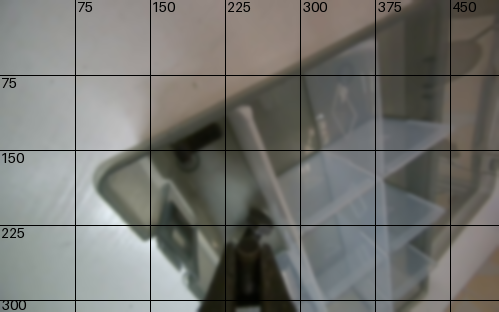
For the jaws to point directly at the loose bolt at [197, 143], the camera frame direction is up.
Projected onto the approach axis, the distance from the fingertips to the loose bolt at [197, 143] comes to 39 mm.
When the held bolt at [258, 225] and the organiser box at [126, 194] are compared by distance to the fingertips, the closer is the held bolt.
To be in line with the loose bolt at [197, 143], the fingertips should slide 31 mm to the left.
